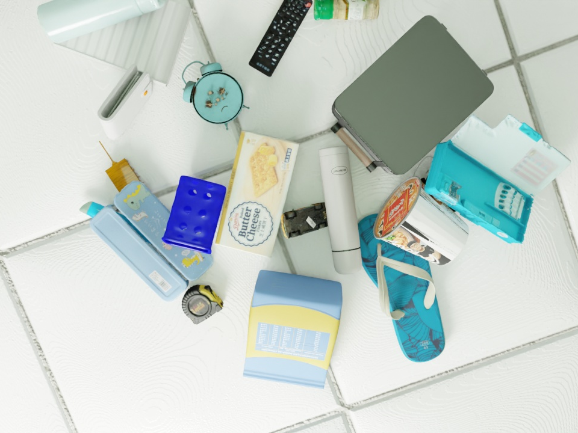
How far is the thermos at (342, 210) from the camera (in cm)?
97.3
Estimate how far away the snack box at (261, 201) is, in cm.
97.5
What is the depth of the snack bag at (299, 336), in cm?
98.8
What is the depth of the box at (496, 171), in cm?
92.3
